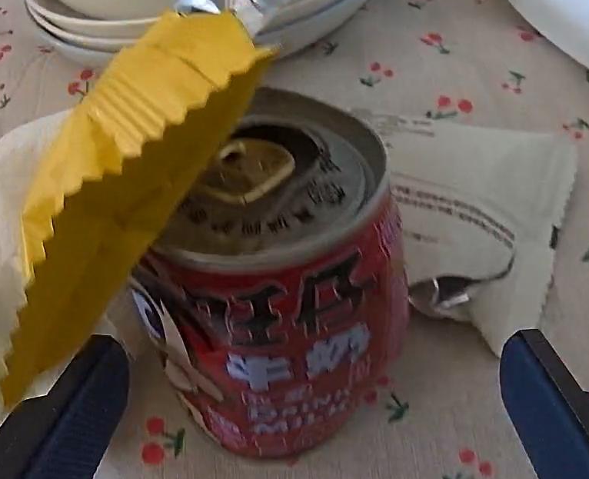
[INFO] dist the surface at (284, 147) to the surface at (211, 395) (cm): 5.2
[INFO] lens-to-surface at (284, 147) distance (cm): 9.4
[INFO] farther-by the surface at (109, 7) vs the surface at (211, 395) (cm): 7.3
